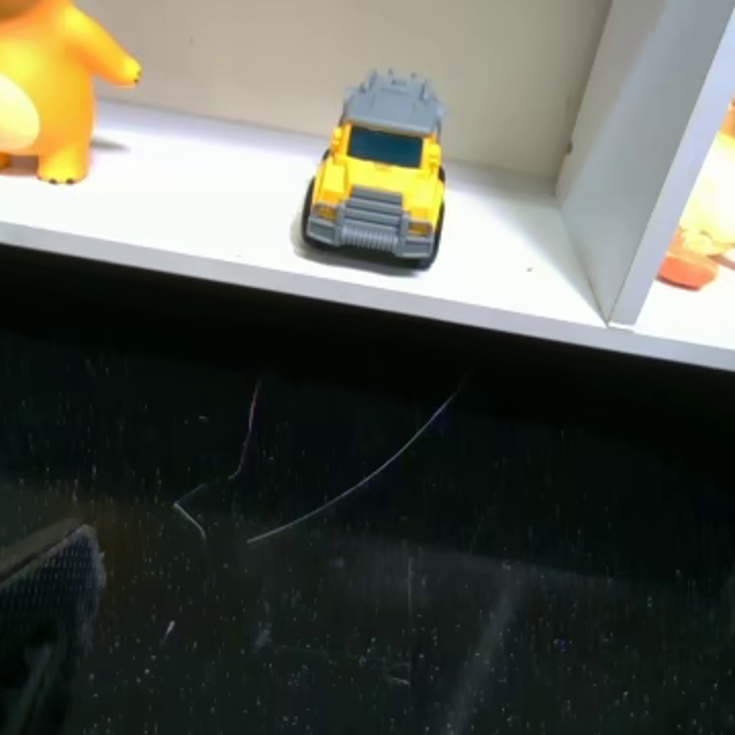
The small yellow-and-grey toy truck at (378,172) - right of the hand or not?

no

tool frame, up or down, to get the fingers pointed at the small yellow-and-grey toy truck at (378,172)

up

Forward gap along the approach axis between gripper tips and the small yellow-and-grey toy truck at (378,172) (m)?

0.220m

